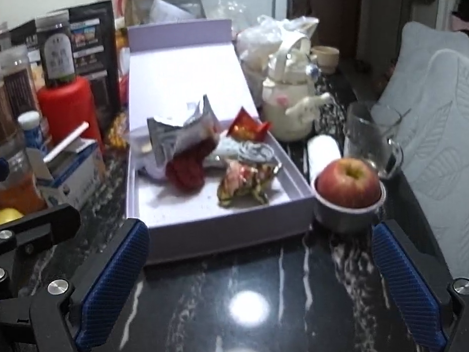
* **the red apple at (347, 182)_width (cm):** 8
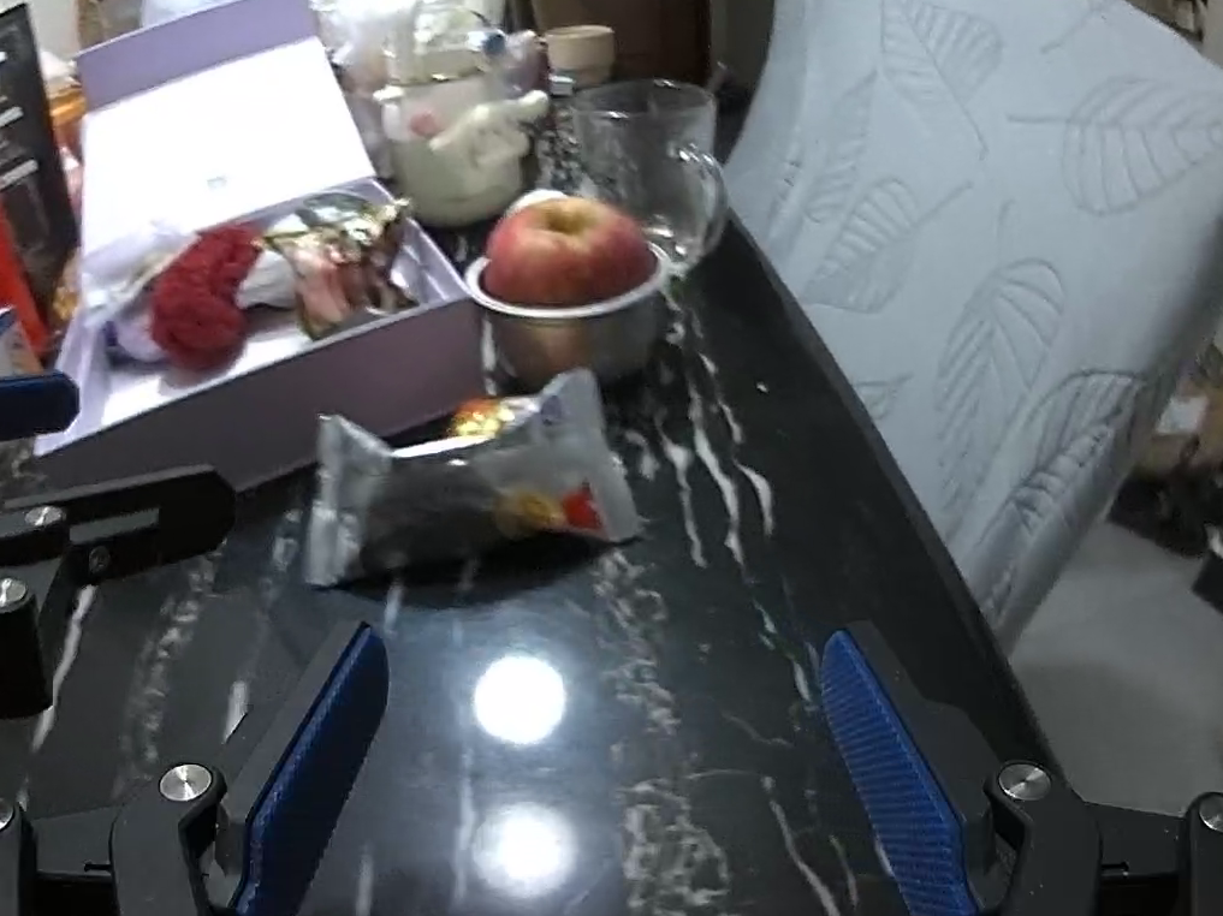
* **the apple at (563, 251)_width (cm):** 8
